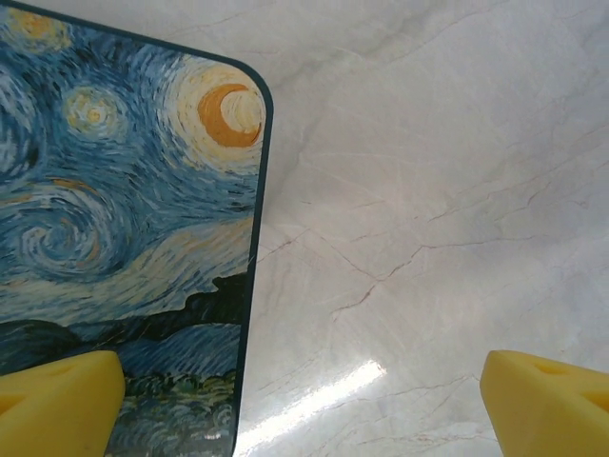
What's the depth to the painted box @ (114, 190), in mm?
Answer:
~102 mm
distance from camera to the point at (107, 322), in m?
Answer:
~0.100 m
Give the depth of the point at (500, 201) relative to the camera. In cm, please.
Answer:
~24.3 cm
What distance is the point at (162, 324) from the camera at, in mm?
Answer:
~104 mm
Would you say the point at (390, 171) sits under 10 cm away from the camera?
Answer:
No
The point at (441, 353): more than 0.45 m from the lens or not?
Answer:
No
